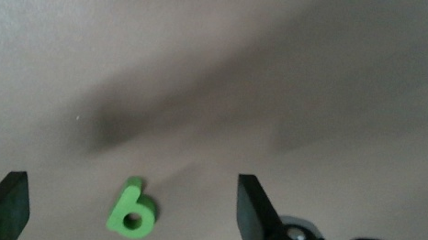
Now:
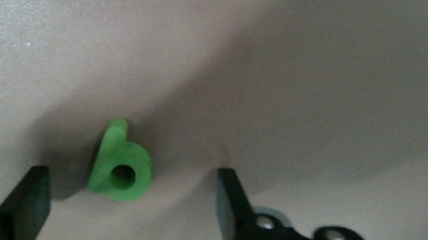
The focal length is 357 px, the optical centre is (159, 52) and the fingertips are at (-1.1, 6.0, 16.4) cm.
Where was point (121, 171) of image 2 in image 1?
[132, 217]
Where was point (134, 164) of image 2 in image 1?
[143, 213]
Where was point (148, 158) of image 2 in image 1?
[154, 210]
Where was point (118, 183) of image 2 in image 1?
[130, 225]
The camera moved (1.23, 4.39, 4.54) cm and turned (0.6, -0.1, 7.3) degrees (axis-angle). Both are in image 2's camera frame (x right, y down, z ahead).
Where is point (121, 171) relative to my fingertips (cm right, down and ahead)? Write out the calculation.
Match in image 1: (132, 217)
Lens distortion: small
With the camera's turn undone = (132, 217) rotated by (-0.6, 0.1, -7.3) degrees = (154, 224)
Disparity in y = 224 − 171 = 53 px
Pixels from centre = 224 − 52 = 172 px
Depth = (focal length × move down − pixels from centre × move ahead) / disparity = (357 × 4.39 − 172 × 4.54) / 53 = (1567.23 − 780.88) / 53 = 786.35 / 53 = 14.8 cm
Right of the camera = (x − centre x) × depth / focal length = (121 − 159) × 14.8 / 357 = -1.6 cm
Down from the camera = (y − centre y) × depth / focal length = (171 − 52) × 14.8 / 357 = 4.9 cm
Offset = (right, down, depth) − fingertips = (-1.6, 4.9, 14.8) − (-1.1, 6.0, 16.4) = (-0.5, -1.1, -1.6) cm
Between the fingers? maybe
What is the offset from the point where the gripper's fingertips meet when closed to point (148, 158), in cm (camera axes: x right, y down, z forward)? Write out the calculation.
Match in image 1: (154, 210)
Lens distortion: small
With the camera's turn undone = (154, 210) rotated by (-0.6, 0.1, -7.3) degrees = (175, 214)
Disparity in y = 214 − 158 = 56 px
Pixels from centre = 214 − 52 = 162 px
Depth = (focal length × move down − pixels from centre × move ahead) / disparity = (357 × 4.39 − 162 × 4.54) / 56 = (1567.23 − 735.48) / 56 = 831.75 / 56 = 14.9 cm
Right of the camera = (x − centre x) × depth / focal length = (148 − 159) × 14.9 / 357 = -0.5 cm
Down from the camera = (y − centre y) × depth / focal length = (158 − 52) × 14.9 / 357 = 4.4 cm
Offset = (right, down, depth) − fingertips = (-0.5, 4.4, 14.9) − (-1.1, 6.0, 16.4) = (0.6, -1.6, -1.5) cm
Between the fingers? maybe
